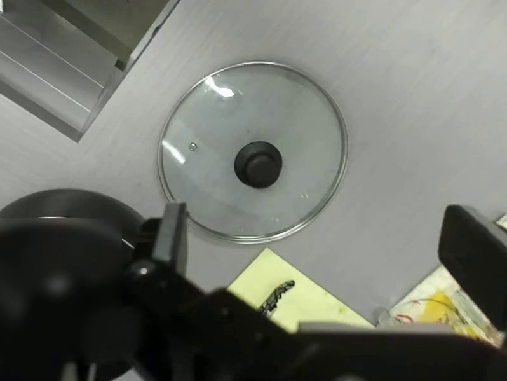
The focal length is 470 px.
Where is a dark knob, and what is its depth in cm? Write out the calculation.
Location: (258, 159)
Endpoints: (236, 156), (280, 172)
Apparent size = √((280 - 236)² + (172 - 156)²) = 47 px
Actual size ≈ 5.7 cm
Depth = focal length · actual size / apparent size = 470 · 5.7 / 47 = 57.0 cm
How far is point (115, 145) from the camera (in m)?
0.58
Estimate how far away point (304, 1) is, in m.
0.54
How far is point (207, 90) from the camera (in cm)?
56.8
